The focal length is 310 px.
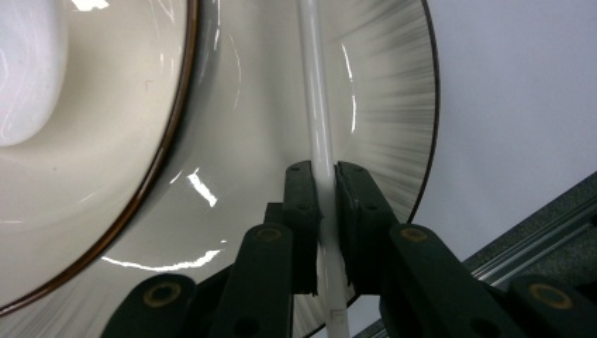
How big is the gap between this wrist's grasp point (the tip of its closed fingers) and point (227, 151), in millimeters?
38

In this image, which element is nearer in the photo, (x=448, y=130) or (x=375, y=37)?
(x=375, y=37)

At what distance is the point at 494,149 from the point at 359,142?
6.2 cm

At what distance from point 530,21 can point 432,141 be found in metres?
0.071

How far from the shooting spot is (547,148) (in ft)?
0.425

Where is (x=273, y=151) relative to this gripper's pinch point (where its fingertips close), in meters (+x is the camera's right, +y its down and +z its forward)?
(-0.018, -0.013, 0.005)

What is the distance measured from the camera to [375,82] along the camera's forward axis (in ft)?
0.353

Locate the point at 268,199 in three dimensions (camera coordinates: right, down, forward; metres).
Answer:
(-0.011, 0.011, 0.111)

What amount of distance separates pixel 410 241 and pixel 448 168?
7.5 cm

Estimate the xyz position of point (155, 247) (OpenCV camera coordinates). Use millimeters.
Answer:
(-57, 31, 121)

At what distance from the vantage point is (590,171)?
0.133 m

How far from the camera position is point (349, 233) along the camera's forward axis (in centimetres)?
7.8

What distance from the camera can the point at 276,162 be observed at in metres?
0.114

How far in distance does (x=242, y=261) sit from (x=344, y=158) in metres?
0.061

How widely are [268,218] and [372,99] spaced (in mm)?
60

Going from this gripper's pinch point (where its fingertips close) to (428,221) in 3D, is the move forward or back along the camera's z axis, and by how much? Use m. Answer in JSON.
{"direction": "forward", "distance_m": 0.020}

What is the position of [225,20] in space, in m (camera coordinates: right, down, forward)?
(-0.025, -0.052, 0.107)

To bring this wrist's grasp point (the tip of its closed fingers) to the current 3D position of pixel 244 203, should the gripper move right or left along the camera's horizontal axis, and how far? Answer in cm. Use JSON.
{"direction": "left", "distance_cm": 3.0}

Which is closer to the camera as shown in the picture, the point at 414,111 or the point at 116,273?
the point at 414,111

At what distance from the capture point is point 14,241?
0.115m

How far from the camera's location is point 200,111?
0.370ft

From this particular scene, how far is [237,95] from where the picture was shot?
0.370 ft

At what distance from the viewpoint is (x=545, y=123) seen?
0.418 ft

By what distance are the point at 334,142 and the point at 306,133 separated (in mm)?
11
